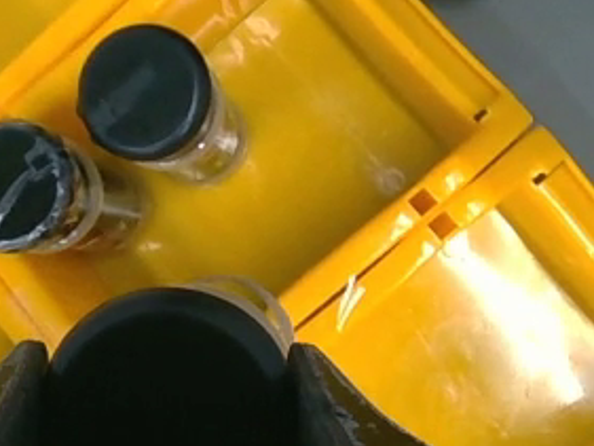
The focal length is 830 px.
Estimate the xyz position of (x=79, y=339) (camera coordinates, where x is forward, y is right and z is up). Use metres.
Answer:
(0.125, -0.034, -0.018)

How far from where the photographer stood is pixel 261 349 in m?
0.129

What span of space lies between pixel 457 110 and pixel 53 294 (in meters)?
0.155

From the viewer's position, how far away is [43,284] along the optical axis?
27.6 centimetres

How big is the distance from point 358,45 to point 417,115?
0.037 m

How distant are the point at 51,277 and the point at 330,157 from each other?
4.96 inches

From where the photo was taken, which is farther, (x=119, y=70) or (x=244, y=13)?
(x=244, y=13)

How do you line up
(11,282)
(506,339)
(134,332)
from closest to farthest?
(134,332) → (11,282) → (506,339)

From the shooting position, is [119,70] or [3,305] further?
[3,305]

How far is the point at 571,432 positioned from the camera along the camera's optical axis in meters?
0.338

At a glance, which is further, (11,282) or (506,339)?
(506,339)

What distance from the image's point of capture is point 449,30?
0.314 meters

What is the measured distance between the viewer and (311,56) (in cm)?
34.8

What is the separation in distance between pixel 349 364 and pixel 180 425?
22.1 cm

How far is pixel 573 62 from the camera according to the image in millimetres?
346

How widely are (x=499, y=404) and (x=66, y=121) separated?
0.201 metres

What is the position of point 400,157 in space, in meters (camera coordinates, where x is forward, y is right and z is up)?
(0.344, 0.041, 0.026)

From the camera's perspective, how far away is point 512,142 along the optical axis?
29.5 cm

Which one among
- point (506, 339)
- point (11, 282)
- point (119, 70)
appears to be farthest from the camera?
point (506, 339)

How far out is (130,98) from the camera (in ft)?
0.799

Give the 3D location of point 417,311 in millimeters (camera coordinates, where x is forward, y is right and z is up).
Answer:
(342, 48, -36)

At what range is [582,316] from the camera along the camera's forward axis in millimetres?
338

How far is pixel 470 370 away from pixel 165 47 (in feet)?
0.598
